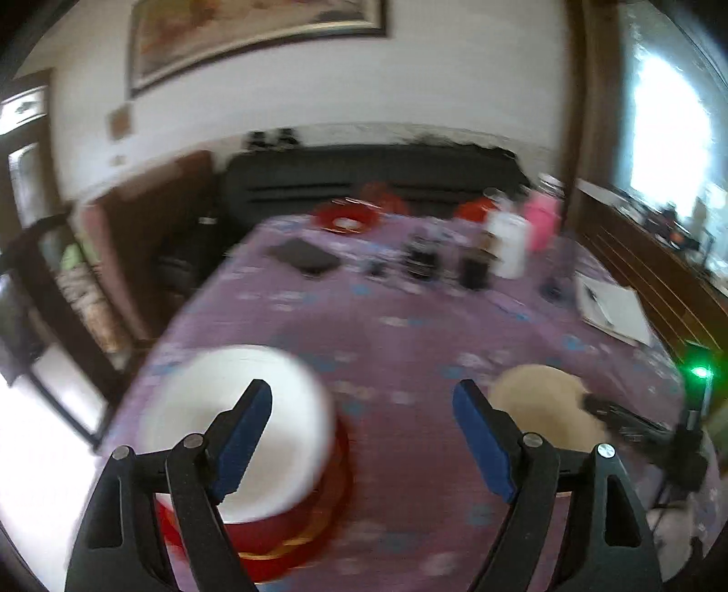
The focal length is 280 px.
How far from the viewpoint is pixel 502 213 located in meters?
0.465

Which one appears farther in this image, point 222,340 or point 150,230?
point 150,230

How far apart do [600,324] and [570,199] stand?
1406mm

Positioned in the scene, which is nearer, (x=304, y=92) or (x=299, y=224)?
(x=299, y=224)

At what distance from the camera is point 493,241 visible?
416 millimetres

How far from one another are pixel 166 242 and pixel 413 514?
151.6cm

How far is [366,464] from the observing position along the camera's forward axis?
229mm

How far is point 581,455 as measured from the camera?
0.201 ft

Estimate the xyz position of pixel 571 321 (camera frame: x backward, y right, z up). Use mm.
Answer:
(-379, 355, -25)

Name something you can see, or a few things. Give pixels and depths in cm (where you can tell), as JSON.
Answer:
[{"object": "white bowl", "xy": [285, 440]}, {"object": "purple floral table", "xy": [387, 328], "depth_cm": 37.4}, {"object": "red bowl", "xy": [319, 515], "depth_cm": 16.8}]

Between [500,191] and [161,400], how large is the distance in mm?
1641

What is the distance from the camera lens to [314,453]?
0.504 feet

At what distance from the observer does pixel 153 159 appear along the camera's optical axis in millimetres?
1446

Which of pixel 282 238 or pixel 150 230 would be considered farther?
pixel 150 230

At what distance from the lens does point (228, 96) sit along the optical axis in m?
1.247

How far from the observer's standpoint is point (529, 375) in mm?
251

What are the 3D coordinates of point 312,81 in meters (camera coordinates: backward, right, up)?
(-1.237, -0.299, 1.325)

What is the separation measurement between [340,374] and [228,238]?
4.434 ft
